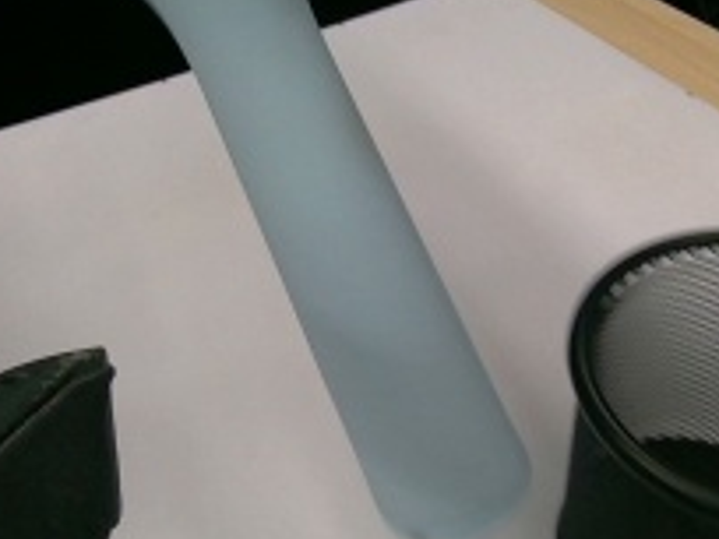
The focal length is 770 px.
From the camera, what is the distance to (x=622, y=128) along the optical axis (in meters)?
0.403

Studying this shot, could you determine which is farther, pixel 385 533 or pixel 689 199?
pixel 689 199

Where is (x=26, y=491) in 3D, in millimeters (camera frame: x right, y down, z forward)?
(-31, 21, 72)

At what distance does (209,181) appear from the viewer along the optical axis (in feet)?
1.364

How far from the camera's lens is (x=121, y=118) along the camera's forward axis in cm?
47.5

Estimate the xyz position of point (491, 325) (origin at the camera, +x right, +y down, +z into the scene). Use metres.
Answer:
(0.055, 0.024, 0.314)

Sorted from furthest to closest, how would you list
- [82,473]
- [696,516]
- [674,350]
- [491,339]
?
[491,339]
[674,350]
[696,516]
[82,473]

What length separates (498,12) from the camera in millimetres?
517

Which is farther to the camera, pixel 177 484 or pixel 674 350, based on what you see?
pixel 177 484

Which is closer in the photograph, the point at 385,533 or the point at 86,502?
the point at 86,502

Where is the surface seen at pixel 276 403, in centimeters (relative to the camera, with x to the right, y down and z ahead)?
(-3.2, 5.3, 30.0)

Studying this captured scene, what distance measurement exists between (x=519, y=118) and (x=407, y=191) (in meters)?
0.085

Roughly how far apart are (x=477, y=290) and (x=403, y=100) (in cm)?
16.4

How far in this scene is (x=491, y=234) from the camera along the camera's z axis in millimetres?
355

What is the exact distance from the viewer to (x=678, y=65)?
455 millimetres

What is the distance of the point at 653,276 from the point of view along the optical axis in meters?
0.198

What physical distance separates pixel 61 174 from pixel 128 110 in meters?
0.065

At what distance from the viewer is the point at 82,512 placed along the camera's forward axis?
0.268 ft

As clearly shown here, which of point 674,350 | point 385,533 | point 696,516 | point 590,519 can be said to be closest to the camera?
point 696,516

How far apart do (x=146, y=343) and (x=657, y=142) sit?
26.9 centimetres

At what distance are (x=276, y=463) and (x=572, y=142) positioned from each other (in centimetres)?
23.1

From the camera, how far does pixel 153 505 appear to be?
10.78 inches

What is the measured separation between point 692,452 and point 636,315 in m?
0.081
